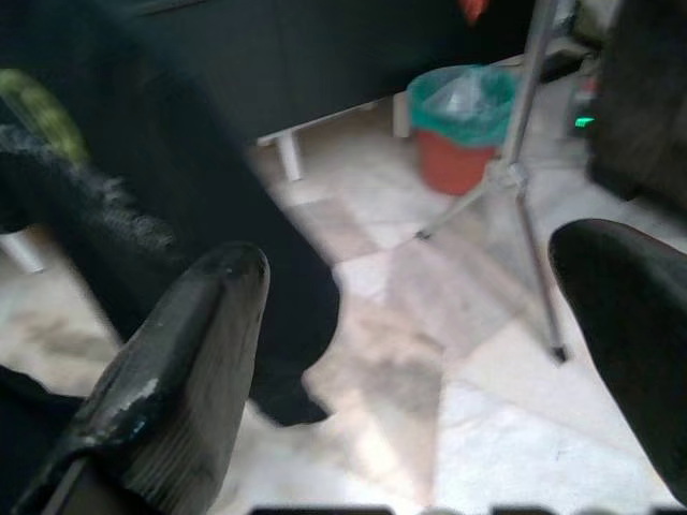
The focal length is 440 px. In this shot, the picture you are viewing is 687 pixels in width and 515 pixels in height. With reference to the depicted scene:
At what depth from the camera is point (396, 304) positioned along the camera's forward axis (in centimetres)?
91.8

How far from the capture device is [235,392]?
3.06 inches

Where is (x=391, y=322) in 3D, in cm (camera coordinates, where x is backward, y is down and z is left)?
(-89.0, 14.6, -10.1)

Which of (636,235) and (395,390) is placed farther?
(395,390)

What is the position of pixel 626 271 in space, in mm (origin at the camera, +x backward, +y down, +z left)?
(-76, 4, -50)

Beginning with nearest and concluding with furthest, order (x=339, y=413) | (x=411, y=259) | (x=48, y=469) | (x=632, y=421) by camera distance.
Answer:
(x=48, y=469)
(x=632, y=421)
(x=339, y=413)
(x=411, y=259)

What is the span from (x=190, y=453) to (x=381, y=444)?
731mm

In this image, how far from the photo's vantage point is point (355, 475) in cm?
69.9

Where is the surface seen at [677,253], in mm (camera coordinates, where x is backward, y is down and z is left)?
(-75, 0, -58)

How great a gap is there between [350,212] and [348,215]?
0.01 metres

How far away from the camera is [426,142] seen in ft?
3.61

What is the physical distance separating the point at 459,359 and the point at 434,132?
540 mm

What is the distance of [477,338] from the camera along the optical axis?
2.802 feet

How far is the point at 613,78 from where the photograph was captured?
3.177 feet

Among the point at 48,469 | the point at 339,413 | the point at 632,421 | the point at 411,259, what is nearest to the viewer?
the point at 48,469

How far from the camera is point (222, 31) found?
86.3 centimetres

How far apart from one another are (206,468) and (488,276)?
949mm

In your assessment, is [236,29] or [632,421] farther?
[236,29]

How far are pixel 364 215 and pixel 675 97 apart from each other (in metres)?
0.69

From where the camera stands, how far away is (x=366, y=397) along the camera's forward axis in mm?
787

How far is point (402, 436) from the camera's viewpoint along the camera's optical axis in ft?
2.42

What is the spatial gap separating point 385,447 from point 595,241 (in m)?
0.72
